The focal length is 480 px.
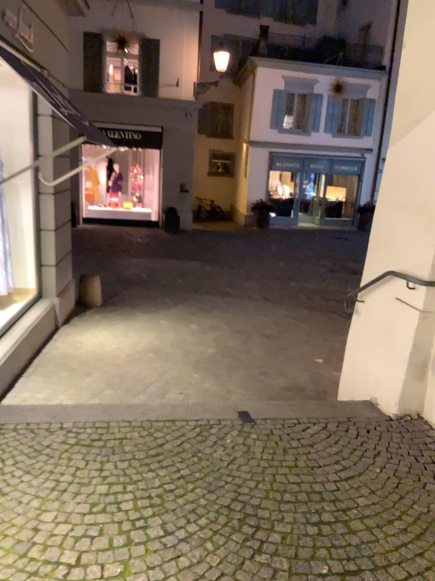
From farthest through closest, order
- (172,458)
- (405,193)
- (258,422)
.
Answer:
1. (405,193)
2. (258,422)
3. (172,458)

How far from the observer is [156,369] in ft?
15.1

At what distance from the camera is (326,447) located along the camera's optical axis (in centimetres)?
262

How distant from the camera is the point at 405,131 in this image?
10.7ft

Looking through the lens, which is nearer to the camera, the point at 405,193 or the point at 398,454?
the point at 398,454

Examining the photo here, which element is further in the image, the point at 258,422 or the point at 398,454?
the point at 258,422

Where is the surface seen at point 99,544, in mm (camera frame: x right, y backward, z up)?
(-436, -1806, -969)

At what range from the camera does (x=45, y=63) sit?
4.64 m

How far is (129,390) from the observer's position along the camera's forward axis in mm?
4129

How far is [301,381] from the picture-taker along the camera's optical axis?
452 centimetres

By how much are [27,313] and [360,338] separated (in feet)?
10.5

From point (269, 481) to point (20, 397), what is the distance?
234cm

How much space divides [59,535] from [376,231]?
267cm

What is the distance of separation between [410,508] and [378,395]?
3.78 ft

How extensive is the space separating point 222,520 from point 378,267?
6.82 feet

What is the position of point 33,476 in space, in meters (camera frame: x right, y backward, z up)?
(-0.83, -2.20, -0.87)

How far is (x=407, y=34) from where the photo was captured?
10.7ft

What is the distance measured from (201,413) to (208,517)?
1.02 m

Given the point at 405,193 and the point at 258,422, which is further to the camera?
the point at 405,193

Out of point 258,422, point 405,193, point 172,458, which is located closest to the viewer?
point 172,458

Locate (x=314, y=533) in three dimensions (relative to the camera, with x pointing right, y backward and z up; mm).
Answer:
(391, -1927, -989)

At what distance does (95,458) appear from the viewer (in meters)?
2.39

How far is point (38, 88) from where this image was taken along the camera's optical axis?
3.22 meters
